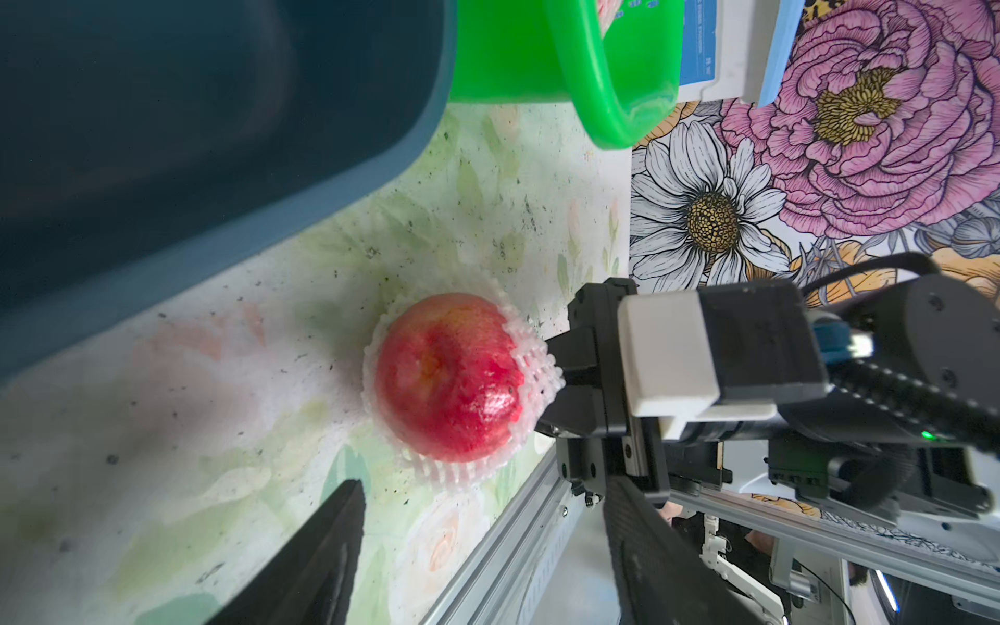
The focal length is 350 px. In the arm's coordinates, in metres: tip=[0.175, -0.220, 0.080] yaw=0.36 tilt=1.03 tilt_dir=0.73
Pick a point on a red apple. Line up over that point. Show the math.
Red apple: at (449, 379)
Going straight down, the gripper lands at: (324, 423)
Offset right in the picture ≈ 0.018 m
Offset up in the picture ≈ 0.021 m
Picture right, in the arm's axes = (cos(yaw), sin(yaw)) = (cos(0.36), sin(0.36)) = (0.936, 0.352)
Picture up, in the arm's axes = (-sin(yaw), cos(yaw)) = (-0.352, 0.936)
Move = offset right * picture right + offset up * picture up = 0.018 * (0.936, 0.352) + 0.021 * (-0.352, 0.936) = (0.009, 0.026) m
New position = tip + move = (0.175, -0.220) + (0.009, 0.026) = (0.184, -0.194) m
Length of the move = sqrt(0.009^2 + 0.026^2) = 0.028 m
Already lined up (within 0.02 m)? 0.028 >= 0.02, so no
